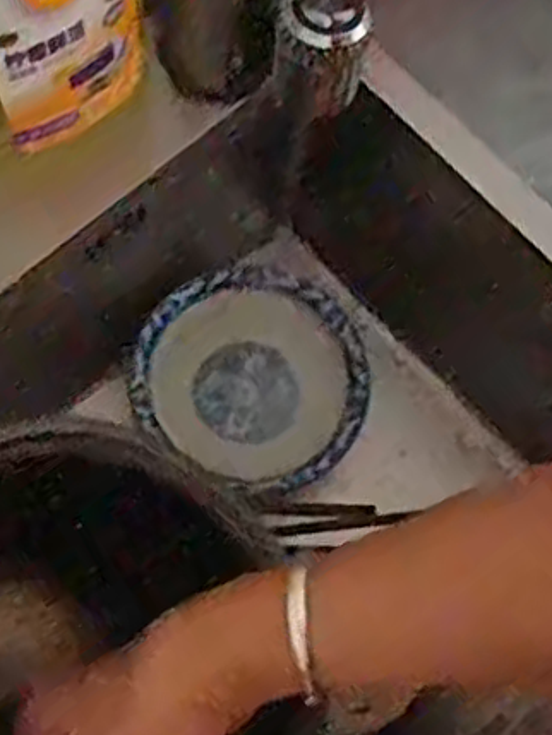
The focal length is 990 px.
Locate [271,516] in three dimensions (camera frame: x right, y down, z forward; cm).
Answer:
(-0.3, 9.6, 63.2)

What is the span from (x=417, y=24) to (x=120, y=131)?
0.568 feet

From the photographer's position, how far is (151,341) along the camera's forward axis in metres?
0.66

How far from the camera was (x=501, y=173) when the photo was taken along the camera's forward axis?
55.9 centimetres

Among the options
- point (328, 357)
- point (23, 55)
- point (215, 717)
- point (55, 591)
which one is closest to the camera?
point (215, 717)

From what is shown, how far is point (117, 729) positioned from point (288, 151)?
39.8 centimetres

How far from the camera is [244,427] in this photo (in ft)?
2.22

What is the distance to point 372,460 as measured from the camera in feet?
2.25

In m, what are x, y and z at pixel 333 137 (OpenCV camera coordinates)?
(0.034, -0.137, 0.614)

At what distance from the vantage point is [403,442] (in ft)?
2.25

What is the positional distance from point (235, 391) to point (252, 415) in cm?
2.0

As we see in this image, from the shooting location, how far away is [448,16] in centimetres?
56.7

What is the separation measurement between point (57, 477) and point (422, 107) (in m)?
0.28

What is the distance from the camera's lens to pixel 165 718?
365mm

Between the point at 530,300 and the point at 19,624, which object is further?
the point at 530,300

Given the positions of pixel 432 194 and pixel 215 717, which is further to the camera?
pixel 432 194

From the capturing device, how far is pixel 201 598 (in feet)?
1.24

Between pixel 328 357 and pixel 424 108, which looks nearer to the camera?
pixel 424 108

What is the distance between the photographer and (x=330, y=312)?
0.68 meters

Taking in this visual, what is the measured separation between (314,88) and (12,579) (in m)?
0.33

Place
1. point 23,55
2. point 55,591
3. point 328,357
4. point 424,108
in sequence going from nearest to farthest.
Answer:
point 23,55 → point 55,591 → point 424,108 → point 328,357

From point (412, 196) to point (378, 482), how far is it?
0.20m

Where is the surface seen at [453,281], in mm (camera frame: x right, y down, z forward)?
(108, -51, 619)
